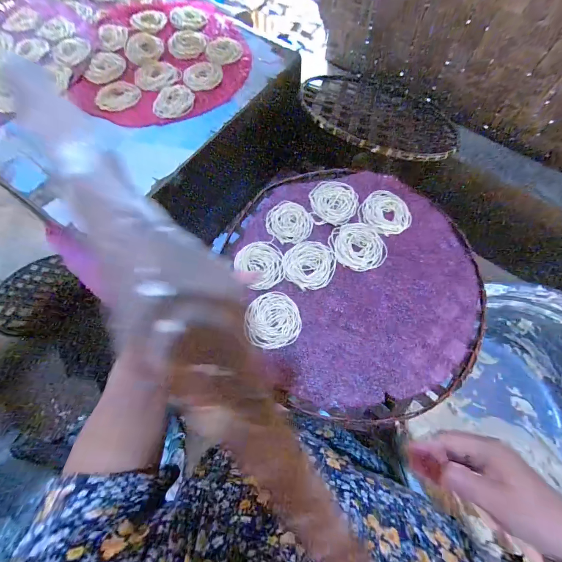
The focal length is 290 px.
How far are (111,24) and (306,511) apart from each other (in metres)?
0.84

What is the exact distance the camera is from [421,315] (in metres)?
0.41

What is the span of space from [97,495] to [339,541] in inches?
7.85

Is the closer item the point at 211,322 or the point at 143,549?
the point at 211,322

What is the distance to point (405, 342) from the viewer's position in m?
0.39

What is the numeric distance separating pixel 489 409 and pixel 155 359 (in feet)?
2.14

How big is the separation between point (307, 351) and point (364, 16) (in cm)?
73.2

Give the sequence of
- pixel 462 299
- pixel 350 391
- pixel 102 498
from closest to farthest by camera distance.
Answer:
pixel 102 498 → pixel 350 391 → pixel 462 299

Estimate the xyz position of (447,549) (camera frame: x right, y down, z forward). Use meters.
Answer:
(0.139, 0.226, 0.244)

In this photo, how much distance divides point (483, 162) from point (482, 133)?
0.06 m

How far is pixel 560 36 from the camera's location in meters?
0.48

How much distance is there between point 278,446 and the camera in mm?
283

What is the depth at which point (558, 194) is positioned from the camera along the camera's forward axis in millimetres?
617

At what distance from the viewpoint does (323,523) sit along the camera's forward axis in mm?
227

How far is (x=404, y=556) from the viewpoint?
0.734 feet

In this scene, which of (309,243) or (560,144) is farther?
(560,144)

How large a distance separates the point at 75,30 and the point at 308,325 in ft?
2.37

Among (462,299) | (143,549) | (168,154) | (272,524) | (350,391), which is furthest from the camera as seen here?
(168,154)

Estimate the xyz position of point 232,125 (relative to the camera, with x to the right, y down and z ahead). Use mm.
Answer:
(-83, -263, 490)

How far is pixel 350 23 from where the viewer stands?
2.155 ft

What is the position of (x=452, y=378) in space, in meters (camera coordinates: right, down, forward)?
(0.220, 0.125, 0.372)

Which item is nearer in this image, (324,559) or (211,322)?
(211,322)

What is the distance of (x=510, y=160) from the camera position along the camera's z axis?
639 millimetres
